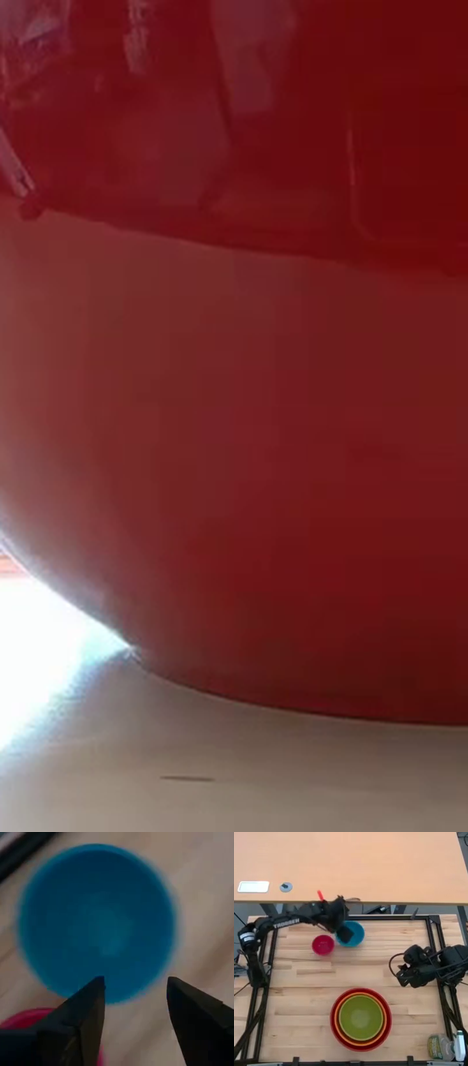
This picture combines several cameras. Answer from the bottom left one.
Test item: indicate whether the blue bowl at pixel x=97, y=920 is located left or right of the gripper.
A) left B) right
A) left
Given the gripper's current pointing direction, how far ahead of the fingertips is the blue bowl at pixel x=97, y=920?
A) 4.0cm B) 7.7cm C) 14.9cm D) 28.9cm
C) 14.9cm
